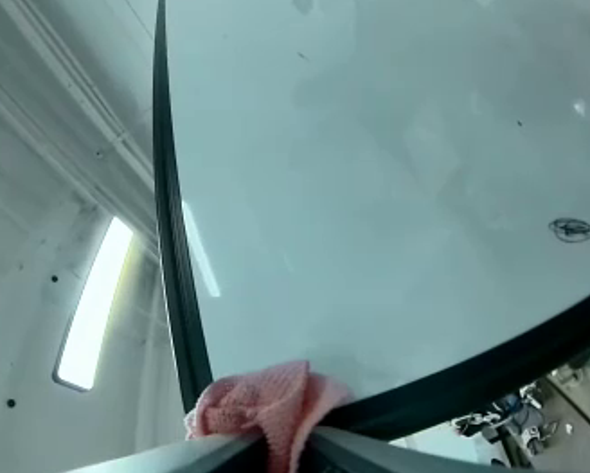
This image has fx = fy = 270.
Judging by eye, the surface at (103, 159) is 2.286 m from the camera.
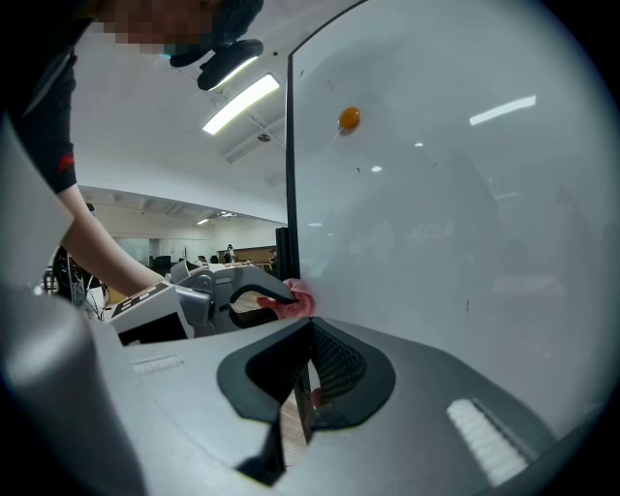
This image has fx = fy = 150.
Judging by eye, the surface at (399, 278) is 0.125 m from the camera.
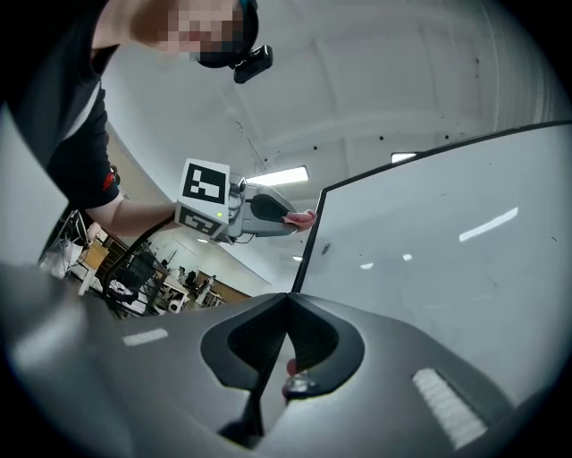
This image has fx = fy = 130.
Judging by eye, the surface at (273, 155) is 2.196 m from the camera.
